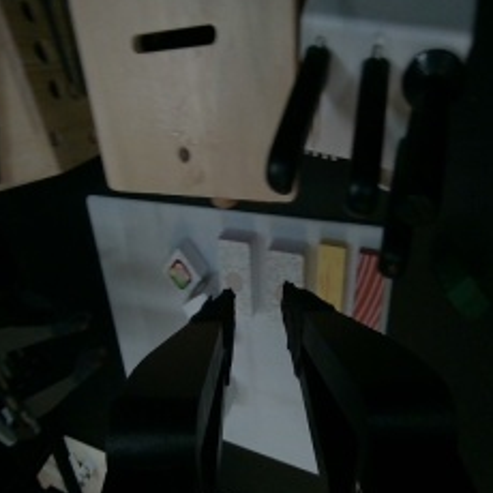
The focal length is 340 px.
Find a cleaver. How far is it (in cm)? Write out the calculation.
Pixel: (299, 118)
Edges: (284, 112), (311, 120)
Apparent size = sqrt((311 - 284)^2 + (120 - 112)^2) = 28 px
Real size: about 1.1 cm
Distance from the camera = focal length * real size / apparent size = 340 * 1.1 / 28 = 13.4 cm
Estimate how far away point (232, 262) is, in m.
0.342
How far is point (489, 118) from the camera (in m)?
0.243
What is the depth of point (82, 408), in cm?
61.6
